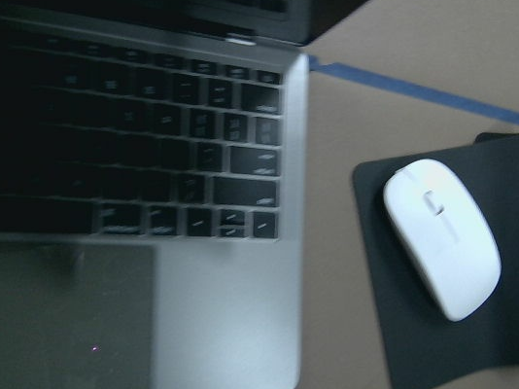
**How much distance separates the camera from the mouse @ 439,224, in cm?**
approximately 29.7 centimeters

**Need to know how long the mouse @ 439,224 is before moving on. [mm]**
approximately 108 millimeters

